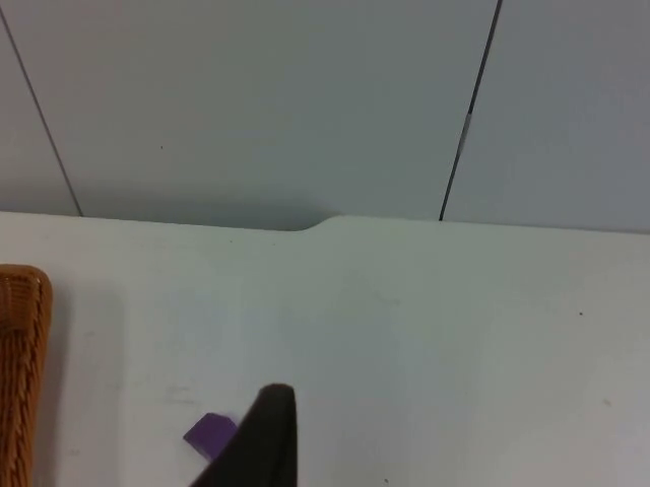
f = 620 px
I want to know how far the purple block @ x=208, y=435 is from the camera. Say it as you would aloud.
twenty inches
I want to know how far the point at x=606, y=170 is from the camera. Say it as you would aloud.
twenty-four inches
I want to know how far the point at x=567, y=95 is from the camera. Say it as you would aloud.
twenty-one inches
I want to know how far the point at x=108, y=213 is from the camera. Say it as you would aloud.
twenty-eight inches
I want to know how far the point at x=479, y=324 is from the camera. Say it as you would aloud.
twenty-three inches
